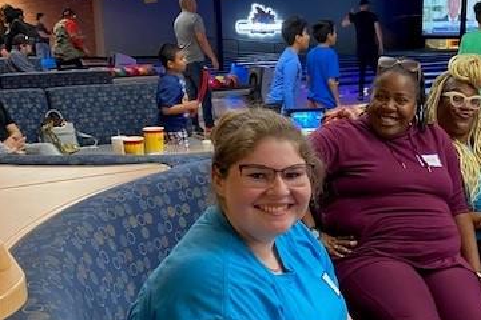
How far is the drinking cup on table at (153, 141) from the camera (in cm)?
309.2
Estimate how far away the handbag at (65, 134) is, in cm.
390.6
